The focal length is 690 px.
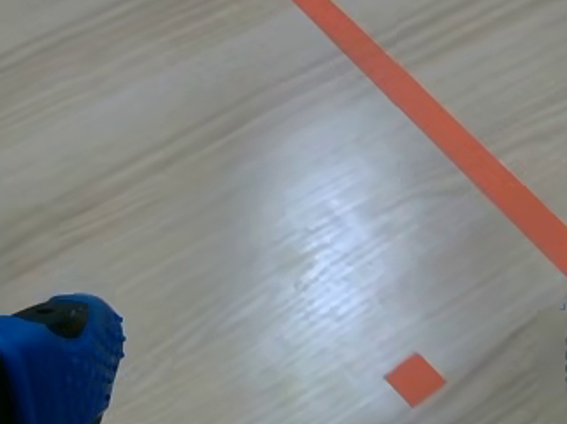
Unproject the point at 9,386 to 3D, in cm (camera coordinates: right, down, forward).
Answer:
(-3.6, 2.3, 9.0)

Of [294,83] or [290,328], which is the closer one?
[290,328]

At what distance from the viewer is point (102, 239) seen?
0.35 m

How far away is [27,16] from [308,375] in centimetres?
30.0

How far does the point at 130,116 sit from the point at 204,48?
0.06 meters

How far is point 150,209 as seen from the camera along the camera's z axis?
0.36m

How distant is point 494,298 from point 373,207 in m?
0.07

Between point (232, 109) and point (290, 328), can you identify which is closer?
point (290, 328)

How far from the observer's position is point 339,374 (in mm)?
301

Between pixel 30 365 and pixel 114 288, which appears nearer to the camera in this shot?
pixel 30 365

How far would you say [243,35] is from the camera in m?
0.43

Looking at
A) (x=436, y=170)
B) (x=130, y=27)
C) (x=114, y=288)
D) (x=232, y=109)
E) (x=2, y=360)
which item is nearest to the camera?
(x=2, y=360)

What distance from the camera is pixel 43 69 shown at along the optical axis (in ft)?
1.39

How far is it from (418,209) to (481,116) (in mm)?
70

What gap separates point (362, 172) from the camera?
363 mm

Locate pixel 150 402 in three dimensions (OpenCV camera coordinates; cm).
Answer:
(-6.0, 8.5, 30.1)

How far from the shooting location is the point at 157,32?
1.425 ft

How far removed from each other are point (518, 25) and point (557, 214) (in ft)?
0.43

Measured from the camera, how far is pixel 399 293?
0.32 meters

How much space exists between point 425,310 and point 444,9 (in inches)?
7.92

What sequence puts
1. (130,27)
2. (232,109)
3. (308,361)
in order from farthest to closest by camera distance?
(130,27) > (232,109) > (308,361)

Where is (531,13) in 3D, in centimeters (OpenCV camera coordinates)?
(14.5, -11.6, 41.8)

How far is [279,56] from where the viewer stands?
0.41 metres
